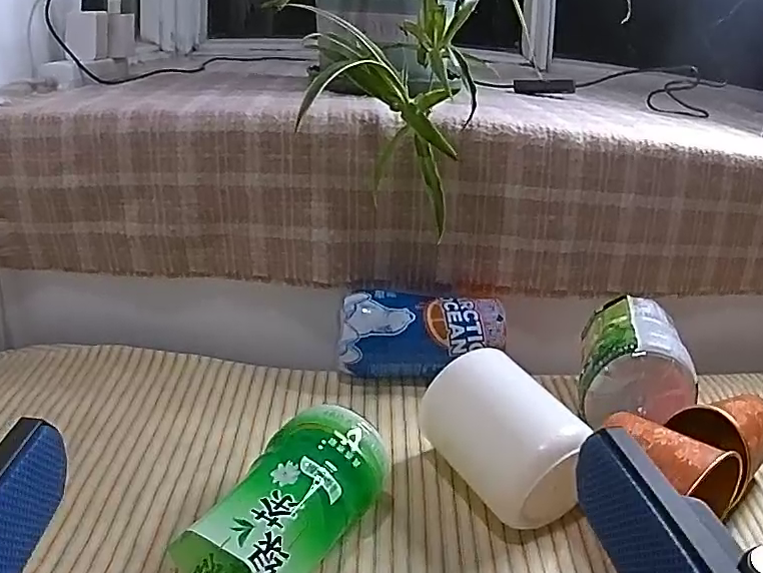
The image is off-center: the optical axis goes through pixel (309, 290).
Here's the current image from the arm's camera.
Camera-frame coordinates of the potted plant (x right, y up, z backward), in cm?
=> (6.2, 22.1, -52.1)
